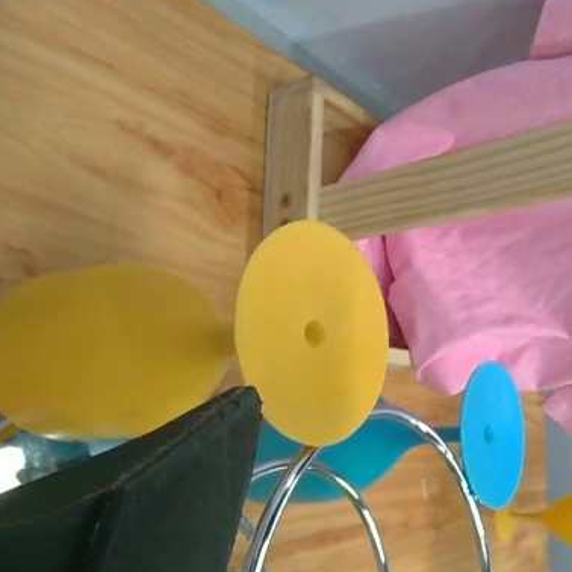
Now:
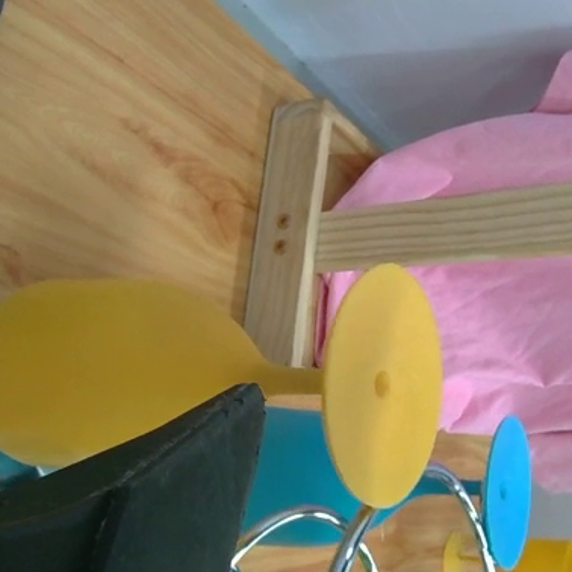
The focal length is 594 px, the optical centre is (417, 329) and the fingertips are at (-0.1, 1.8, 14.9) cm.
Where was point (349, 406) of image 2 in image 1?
[270, 353]
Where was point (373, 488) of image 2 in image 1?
[308, 427]
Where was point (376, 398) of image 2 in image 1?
[308, 346]
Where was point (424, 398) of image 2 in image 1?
[364, 344]
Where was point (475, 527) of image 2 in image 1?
[456, 470]
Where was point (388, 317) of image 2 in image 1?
[315, 270]
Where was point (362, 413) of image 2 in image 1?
[291, 360]
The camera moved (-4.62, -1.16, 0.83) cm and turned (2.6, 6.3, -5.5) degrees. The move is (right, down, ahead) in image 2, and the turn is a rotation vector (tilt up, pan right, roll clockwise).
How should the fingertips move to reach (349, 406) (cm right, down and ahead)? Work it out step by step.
In image 1: (270, 353)
Lens distortion: small
Corrected for the turn = (270, 353) rotated by (-2.6, -6.3, 5.5) degrees = (195, 363)
Parallax in x = 195 − 349 = -154 px
Pixels from centre = 195 − 417 = -222 px
Depth = (focal length × move right − pixels from centre × move ahead) / parallax = (594 × (-4.62) − (-222) × 0.83) / (-154) = (-2744.28 − (-184.26)) / (-154) = -2560.02 / (-154) = 16.6 cm
Right of the camera = (x − centre x) × depth / focal length = (349 − 417) × 16.6 / 594 = -1.9 cm
Down from the camera = (y − centre y) × depth / focal length = (406 − 329) × 16.6 / 594 = 2.2 cm
From the fingertips = (right, down, depth) − fingertips = (-1.9, 2.2, 16.6) − (-0.1, 1.8, 14.9) = (-1.8, 0.4, 1.7) cm
Would closing now pinch that exact spot? maybe
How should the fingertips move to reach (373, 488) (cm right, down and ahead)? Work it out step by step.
In image 1: (308, 427)
Lens distortion: small
Corrected for the turn = (308, 427) rotated by (-2.6, -6.3, 5.5) degrees = (227, 443)
Parallax in x = 227 − 373 = -146 px
Pixels from centre = 227 − 417 = -190 px
Depth = (focal length × move right − pixels from centre × move ahead) / parallax = (594 × (-4.62) − (-190) × 0.83) / (-146) = (-2744.28 − (-157.7)) / (-146) = -2586.58 / (-146) = 17.7 cm
Right of the camera = (x − centre x) × depth / focal length = (373 − 417) × 17.7 / 594 = -1.3 cm
Down from the camera = (y − centre y) × depth / focal length = (488 − 329) × 17.7 / 594 = 4.7 cm
From the fingertips = (right, down, depth) − fingertips = (-1.3, 4.7, 17.7) − (-0.1, 1.8, 14.9) = (-1.2, 2.9, 2.8) cm
Would closing now pinch that exact spot? no
